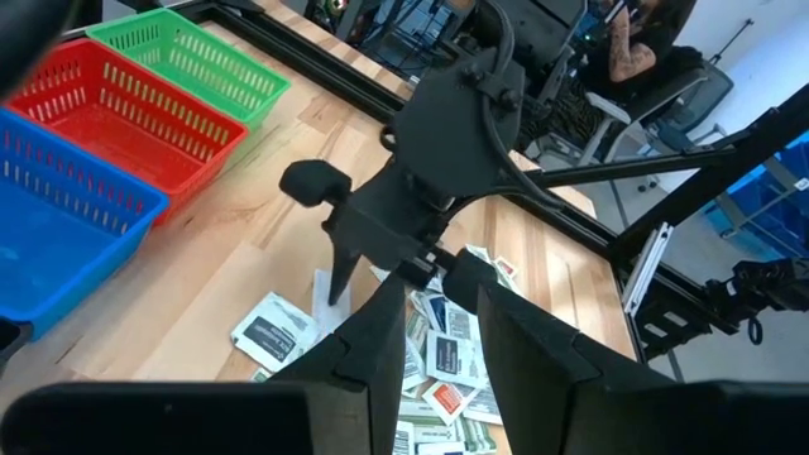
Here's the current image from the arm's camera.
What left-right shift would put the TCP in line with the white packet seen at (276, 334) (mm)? 112 mm to the left
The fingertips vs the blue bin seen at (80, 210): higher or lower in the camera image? lower
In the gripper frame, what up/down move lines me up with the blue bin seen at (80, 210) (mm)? 31 mm down
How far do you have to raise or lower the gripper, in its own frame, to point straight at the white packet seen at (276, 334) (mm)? 127 mm down
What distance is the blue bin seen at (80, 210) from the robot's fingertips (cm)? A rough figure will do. about 31 cm
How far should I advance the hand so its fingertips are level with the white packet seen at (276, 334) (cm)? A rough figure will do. about 17 cm
